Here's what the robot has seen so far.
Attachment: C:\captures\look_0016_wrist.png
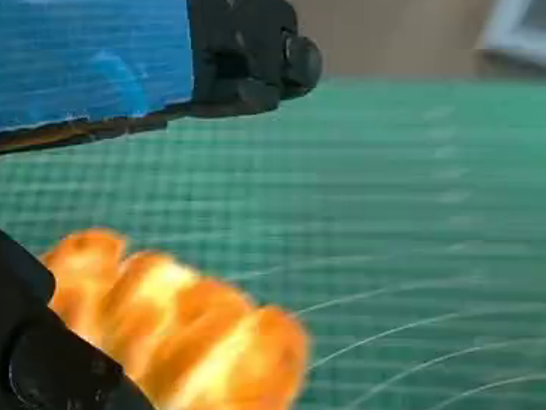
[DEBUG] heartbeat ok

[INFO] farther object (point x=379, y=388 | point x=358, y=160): point x=358, y=160
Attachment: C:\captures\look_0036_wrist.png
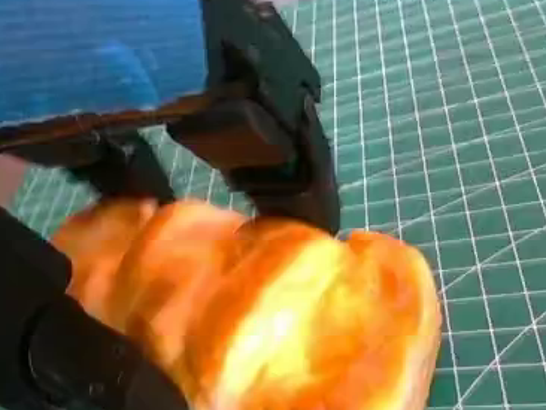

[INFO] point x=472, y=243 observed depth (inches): 6.7
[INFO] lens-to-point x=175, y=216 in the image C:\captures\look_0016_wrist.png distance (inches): 11.0
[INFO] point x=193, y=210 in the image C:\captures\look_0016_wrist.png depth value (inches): 11.1
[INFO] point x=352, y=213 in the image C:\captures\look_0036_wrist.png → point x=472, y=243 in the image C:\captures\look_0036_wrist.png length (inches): 1.5
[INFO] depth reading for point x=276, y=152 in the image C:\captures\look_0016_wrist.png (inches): 12.0
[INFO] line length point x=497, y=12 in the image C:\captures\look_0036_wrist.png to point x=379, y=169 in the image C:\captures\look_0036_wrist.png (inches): 3.5
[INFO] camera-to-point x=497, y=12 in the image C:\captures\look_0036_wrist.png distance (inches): 9.3
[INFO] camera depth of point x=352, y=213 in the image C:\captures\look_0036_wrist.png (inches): 7.5
